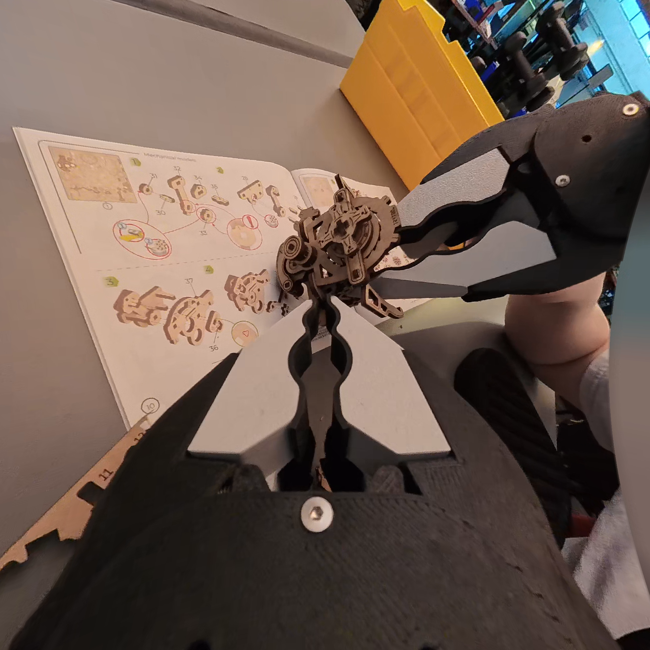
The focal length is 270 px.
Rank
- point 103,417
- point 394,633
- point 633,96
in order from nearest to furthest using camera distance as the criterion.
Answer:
point 394,633 < point 103,417 < point 633,96

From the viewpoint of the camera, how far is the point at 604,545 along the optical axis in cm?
23.8

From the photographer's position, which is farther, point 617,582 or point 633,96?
point 617,582

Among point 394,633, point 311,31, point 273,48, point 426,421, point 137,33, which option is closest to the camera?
point 394,633

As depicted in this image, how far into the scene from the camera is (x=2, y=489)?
0.082 m

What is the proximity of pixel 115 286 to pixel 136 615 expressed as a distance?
0.118 m

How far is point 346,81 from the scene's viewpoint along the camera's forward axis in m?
0.326

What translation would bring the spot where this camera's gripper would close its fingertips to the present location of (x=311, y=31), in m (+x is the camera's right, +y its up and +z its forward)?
(-0.016, 0.359, 0.194)

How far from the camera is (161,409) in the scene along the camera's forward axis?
0.113 m

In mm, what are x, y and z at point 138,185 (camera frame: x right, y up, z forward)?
(-96, 72, 140)

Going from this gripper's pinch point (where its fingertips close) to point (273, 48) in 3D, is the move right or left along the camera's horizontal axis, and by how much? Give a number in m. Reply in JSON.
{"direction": "left", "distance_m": 0.052}

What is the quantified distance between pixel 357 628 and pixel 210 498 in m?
0.032

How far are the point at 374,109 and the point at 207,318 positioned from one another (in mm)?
338

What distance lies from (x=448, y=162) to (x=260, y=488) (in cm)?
17.0

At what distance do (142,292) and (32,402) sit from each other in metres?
0.054

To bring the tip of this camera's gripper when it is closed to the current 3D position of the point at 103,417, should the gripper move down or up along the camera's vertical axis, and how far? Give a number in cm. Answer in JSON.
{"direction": "down", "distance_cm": 4.9}

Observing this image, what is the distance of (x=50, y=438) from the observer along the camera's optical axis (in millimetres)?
92

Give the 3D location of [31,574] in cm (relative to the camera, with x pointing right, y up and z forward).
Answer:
(-8.6, -7.3, 8.0)

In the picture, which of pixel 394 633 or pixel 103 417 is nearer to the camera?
pixel 394 633

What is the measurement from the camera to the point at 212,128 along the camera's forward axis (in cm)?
18.6

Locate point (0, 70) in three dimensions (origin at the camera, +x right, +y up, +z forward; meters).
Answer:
(-0.144, 0.113, 0.121)

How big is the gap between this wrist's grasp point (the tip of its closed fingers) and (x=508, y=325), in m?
0.315

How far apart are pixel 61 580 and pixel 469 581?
6.7 cm

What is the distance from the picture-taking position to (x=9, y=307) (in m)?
0.097

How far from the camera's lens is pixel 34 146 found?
0.388ft

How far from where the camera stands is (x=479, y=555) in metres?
0.045

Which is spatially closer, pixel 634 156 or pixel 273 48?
pixel 634 156
